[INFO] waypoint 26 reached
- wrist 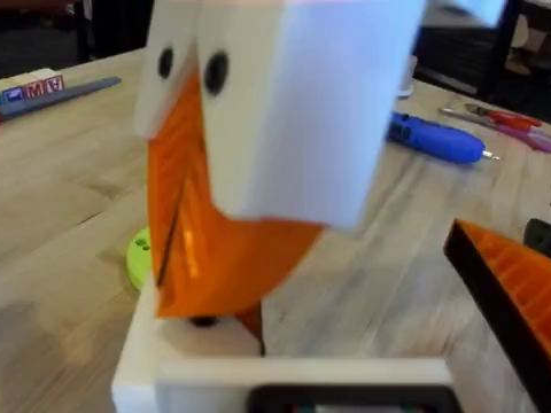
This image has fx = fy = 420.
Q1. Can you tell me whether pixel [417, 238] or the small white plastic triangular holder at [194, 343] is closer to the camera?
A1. Pretty sure it's the small white plastic triangular holder at [194, 343].

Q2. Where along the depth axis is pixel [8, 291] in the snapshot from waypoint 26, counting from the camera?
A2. I'd say 32.2 cm.

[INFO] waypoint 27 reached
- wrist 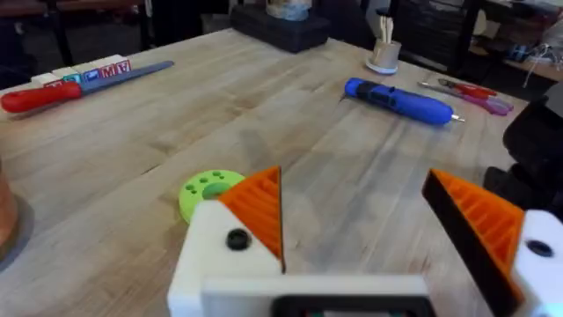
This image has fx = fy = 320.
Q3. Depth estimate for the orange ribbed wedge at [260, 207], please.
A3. It's roughly 17.6 cm from the lens.

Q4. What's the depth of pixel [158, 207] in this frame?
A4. Maybe 36.6 cm.

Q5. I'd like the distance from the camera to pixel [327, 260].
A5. Close to 34.1 cm.

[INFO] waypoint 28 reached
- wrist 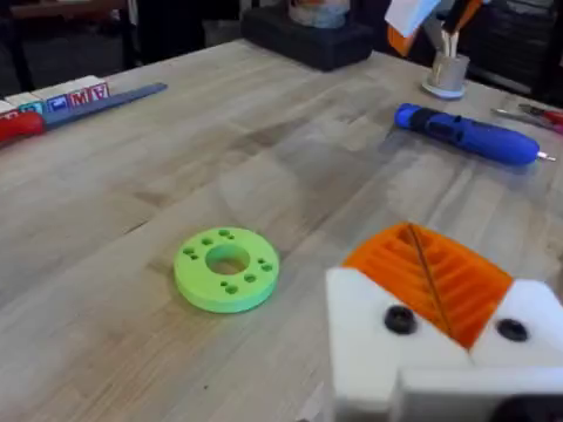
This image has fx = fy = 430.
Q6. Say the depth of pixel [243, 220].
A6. Depth: 44.6 cm.

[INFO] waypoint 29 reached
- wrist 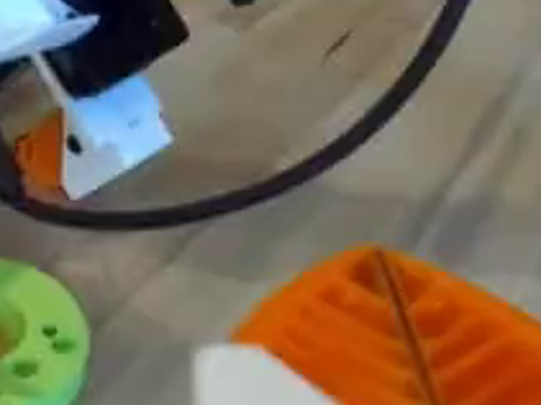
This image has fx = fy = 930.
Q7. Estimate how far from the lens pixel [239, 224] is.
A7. I'd say 47.6 cm.

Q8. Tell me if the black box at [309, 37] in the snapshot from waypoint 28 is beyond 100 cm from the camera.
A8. no

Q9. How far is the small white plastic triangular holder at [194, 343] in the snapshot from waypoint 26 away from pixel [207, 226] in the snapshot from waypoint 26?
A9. approx 3.3 cm

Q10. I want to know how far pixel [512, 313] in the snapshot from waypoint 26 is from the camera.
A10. About 10.5 cm from the camera.

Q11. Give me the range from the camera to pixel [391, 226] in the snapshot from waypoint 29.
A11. Roughly 50.4 cm.

